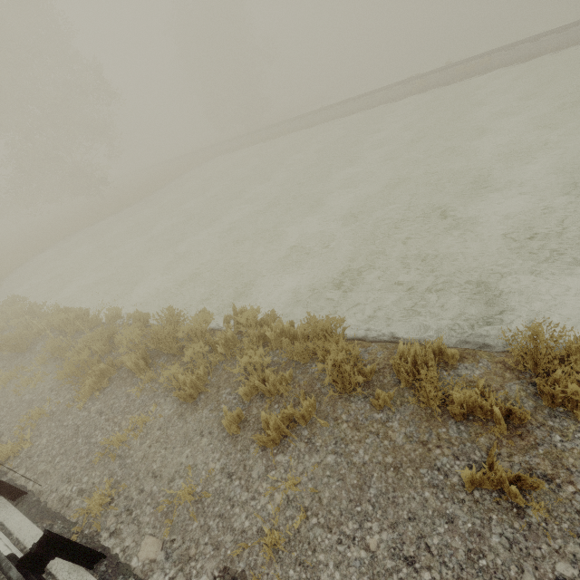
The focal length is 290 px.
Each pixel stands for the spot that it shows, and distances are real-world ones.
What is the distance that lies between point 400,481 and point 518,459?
1.11m

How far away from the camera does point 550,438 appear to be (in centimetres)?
276

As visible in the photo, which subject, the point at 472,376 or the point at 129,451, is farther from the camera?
the point at 129,451

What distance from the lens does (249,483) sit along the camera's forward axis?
3309mm

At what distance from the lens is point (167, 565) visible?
9.56ft

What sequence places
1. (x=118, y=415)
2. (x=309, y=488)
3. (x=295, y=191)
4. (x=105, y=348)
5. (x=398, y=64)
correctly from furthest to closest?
(x=398, y=64), (x=295, y=191), (x=105, y=348), (x=118, y=415), (x=309, y=488)

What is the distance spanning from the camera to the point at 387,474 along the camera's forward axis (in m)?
2.95

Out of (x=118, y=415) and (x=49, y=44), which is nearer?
(x=118, y=415)

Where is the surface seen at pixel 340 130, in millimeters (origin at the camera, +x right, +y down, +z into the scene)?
(4217, -13334, 24312)

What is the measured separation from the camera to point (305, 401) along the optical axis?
353cm

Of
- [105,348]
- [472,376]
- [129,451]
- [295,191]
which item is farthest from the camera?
[295,191]

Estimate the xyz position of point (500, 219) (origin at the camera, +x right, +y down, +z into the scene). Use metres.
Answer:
(4.93, -1.64, 6.79)

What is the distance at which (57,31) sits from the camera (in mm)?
25641

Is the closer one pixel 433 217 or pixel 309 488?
pixel 309 488

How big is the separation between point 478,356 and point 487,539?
2.02m

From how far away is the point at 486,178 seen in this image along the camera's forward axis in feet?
28.6

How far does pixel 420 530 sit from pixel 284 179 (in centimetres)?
1635

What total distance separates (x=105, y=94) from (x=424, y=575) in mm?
34175

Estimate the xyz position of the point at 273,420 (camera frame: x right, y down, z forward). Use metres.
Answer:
(-0.20, 1.57, 3.48)

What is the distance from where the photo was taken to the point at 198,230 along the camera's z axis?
13.8 metres

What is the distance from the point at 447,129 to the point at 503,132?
3.65 m

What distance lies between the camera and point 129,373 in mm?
5676
